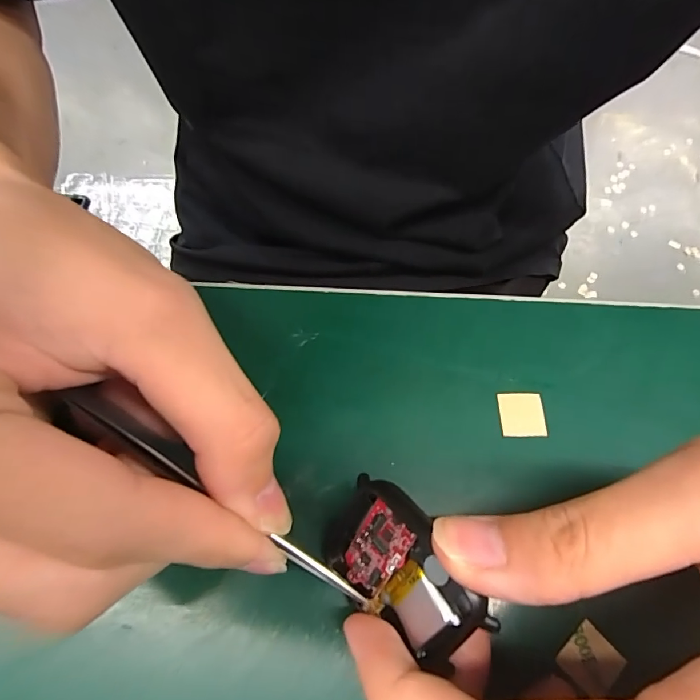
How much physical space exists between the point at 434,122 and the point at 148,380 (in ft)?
0.81

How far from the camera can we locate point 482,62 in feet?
0.82

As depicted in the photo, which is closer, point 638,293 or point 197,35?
point 197,35

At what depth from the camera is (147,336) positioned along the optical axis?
0.11 m

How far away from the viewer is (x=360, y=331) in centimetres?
17.0

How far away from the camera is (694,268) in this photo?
1.09 m

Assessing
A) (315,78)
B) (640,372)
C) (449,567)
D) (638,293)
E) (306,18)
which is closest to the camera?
(449,567)

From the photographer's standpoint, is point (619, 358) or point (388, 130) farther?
point (388, 130)

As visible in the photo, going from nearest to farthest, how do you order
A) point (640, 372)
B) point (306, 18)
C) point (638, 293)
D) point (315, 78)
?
point (640, 372) → point (306, 18) → point (315, 78) → point (638, 293)

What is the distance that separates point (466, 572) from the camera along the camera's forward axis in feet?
0.32

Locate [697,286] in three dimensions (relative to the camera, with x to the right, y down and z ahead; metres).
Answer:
(0.831, -0.149, 1.068)

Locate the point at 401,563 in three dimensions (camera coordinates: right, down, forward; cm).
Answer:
(1.4, 5.7, 11.8)

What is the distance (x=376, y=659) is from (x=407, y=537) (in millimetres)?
28

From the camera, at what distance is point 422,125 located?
11.39 inches

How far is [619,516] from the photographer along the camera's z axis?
0.307 ft

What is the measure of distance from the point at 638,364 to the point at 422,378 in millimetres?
77

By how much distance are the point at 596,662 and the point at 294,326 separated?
0.14m

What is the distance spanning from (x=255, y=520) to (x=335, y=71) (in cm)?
26.8

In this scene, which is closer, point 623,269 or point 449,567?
point 449,567

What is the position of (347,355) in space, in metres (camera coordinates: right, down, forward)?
(-0.001, 0.003, 0.169)

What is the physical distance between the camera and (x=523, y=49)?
236mm

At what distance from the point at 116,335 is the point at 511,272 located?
0.34 meters

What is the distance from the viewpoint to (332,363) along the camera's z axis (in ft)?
0.55
